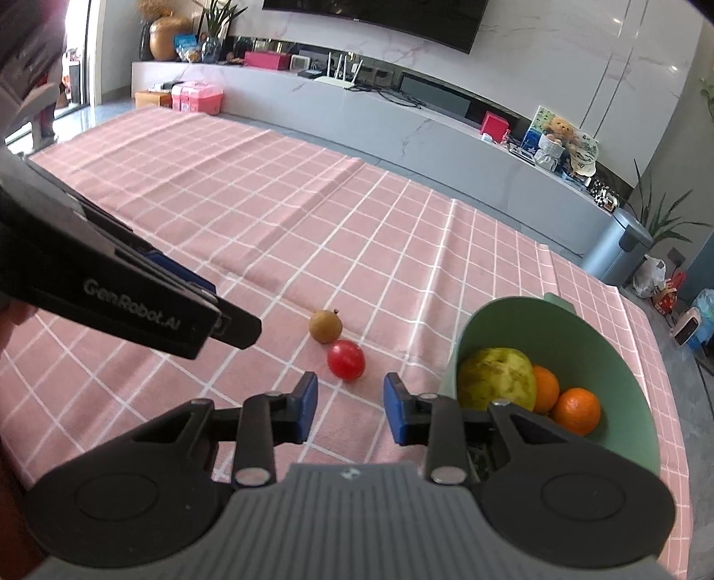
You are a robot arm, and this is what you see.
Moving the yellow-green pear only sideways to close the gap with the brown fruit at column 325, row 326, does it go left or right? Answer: left
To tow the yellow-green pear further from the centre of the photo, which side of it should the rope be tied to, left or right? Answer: right
